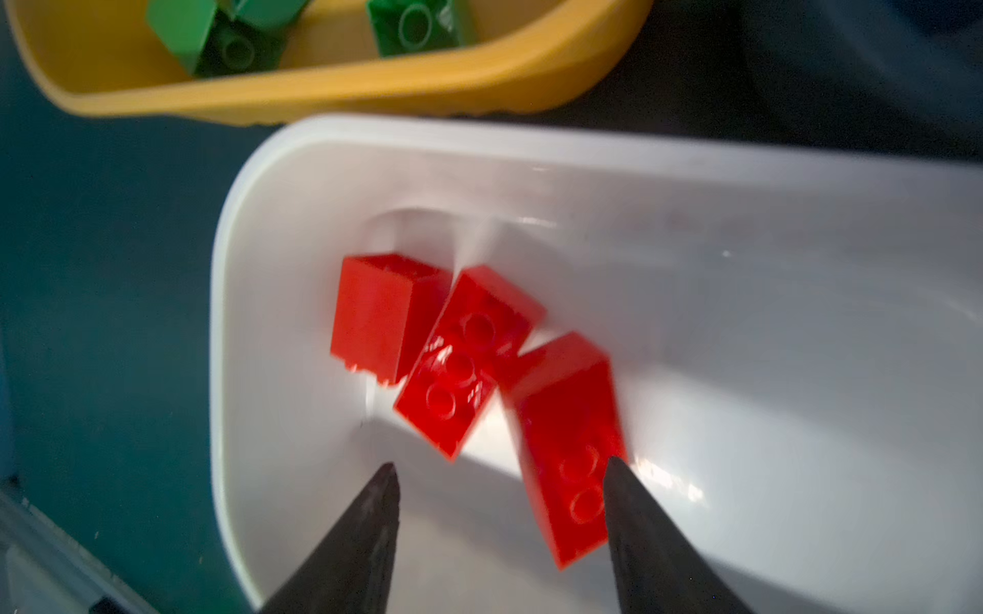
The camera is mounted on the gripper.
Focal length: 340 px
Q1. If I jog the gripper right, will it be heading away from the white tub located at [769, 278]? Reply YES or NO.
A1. NO

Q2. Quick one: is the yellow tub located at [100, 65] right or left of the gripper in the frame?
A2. left

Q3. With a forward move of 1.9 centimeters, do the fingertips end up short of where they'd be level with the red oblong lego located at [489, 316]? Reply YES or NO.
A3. YES

